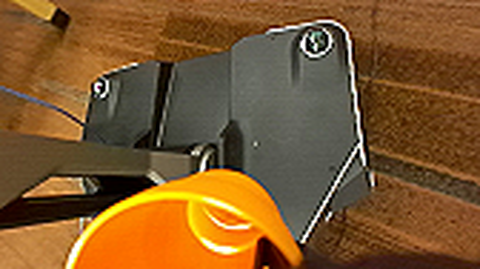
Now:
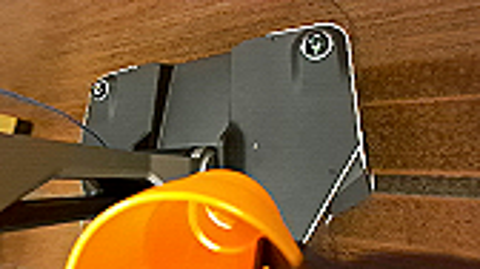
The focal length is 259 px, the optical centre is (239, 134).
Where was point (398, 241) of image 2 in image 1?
[380, 220]
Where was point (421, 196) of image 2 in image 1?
[421, 188]
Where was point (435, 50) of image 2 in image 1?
out of view
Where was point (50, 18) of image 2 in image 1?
out of view
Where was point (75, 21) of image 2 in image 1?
out of view
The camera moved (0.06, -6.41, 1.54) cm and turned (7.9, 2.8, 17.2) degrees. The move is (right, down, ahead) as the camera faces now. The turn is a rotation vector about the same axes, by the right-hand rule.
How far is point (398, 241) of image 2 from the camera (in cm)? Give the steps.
Same point in image 1: (380, 220)
Lens distortion: small
Without the rotation = (380, 220) rotated by (-7.9, -2.8, -17.2) degrees = (395, 212)
Shift in y = 212 − 241 = -29 px
Pixels from centre = 212 − 134 = 78 px
Depth = (focal length × move down − pixels from centre × move ahead) ÷ shift = (259 × (-6.41) − 78 × 1.54) ÷ (-29) = (-1660.19 − 120.12) ÷ (-29) = -1780.31 ÷ (-29) = 61.4 cm
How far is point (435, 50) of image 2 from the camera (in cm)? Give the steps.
Same point in image 1: out of view, so can't triangulate
Estimated depth ≈ 64.6 cm
